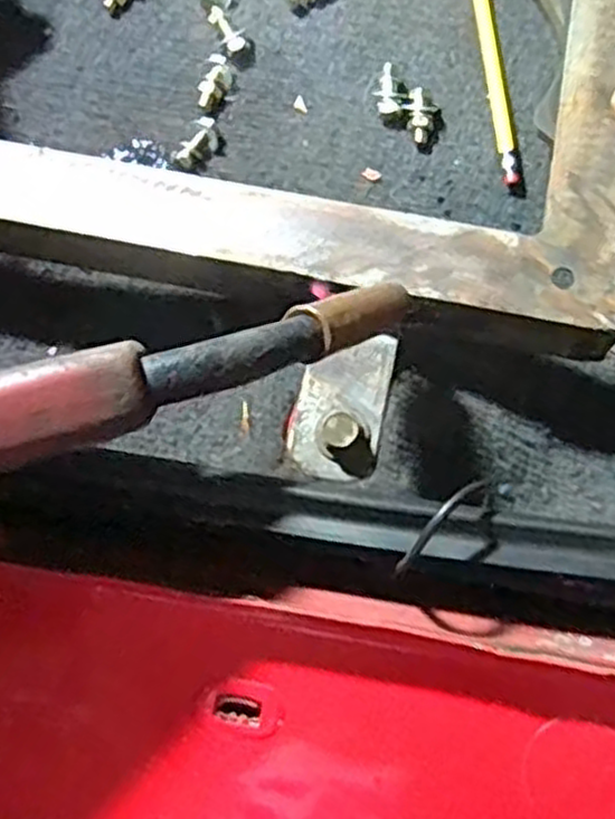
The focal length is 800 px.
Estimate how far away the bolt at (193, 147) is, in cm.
42.1
